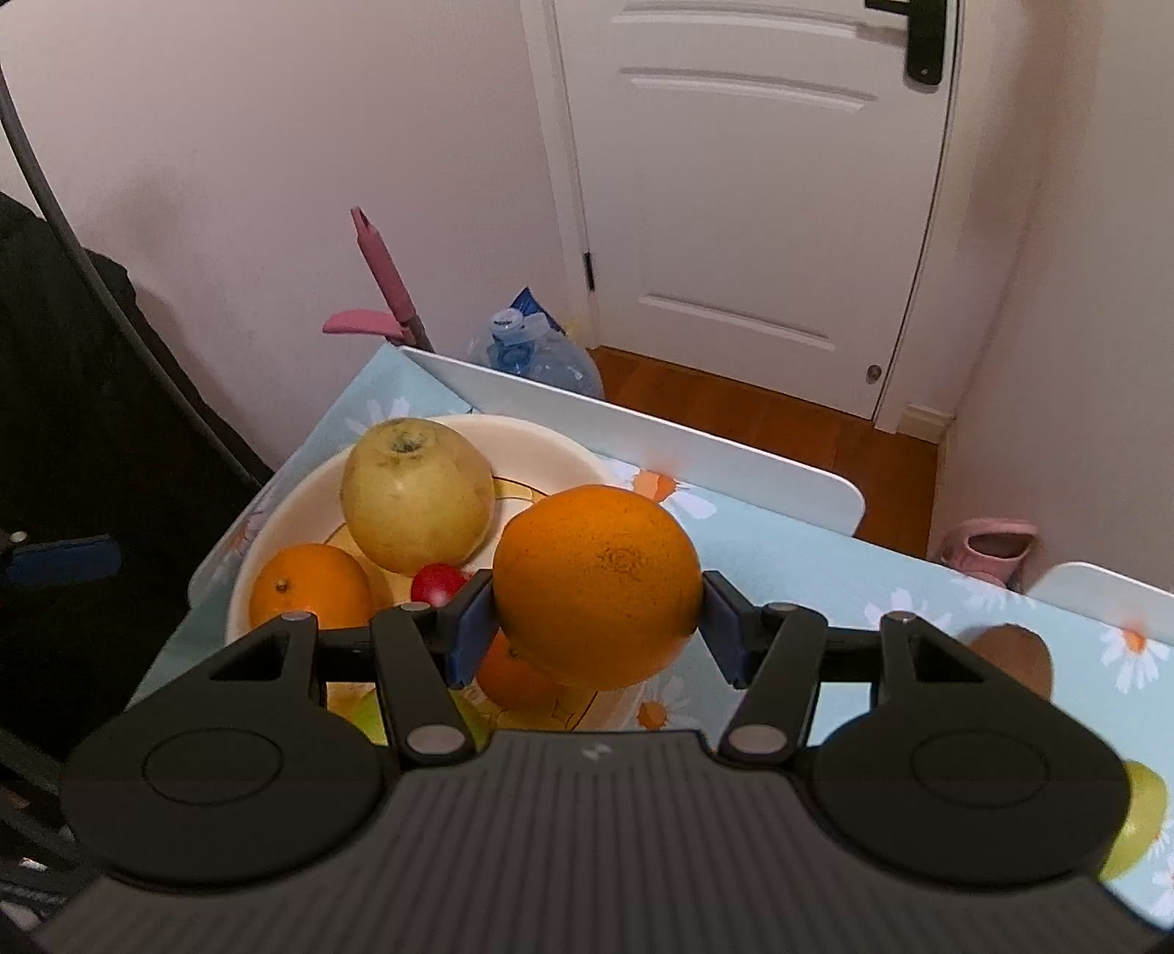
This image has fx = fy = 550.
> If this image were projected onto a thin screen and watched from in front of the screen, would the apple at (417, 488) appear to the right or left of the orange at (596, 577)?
left
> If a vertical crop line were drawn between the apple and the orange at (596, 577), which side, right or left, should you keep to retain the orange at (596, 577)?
right
